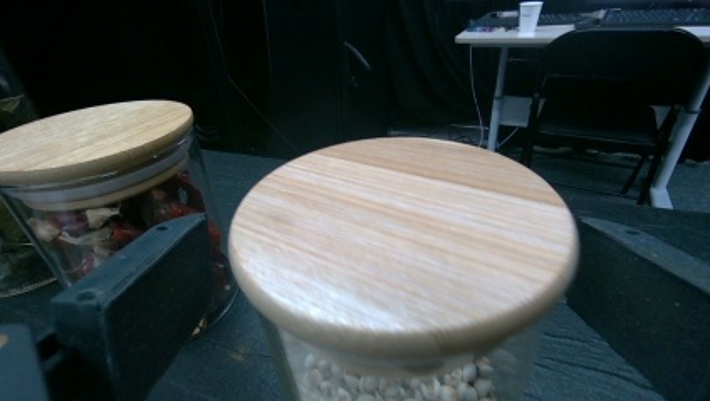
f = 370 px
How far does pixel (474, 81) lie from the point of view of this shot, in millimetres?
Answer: ~1949 millimetres
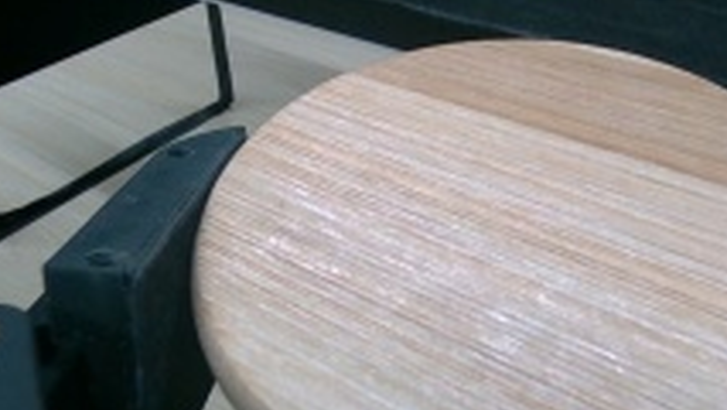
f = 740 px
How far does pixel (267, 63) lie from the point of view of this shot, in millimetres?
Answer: ~651 millimetres
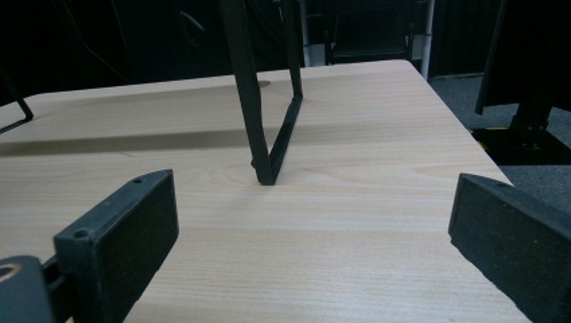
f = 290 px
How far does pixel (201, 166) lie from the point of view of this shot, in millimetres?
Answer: ~272 millimetres
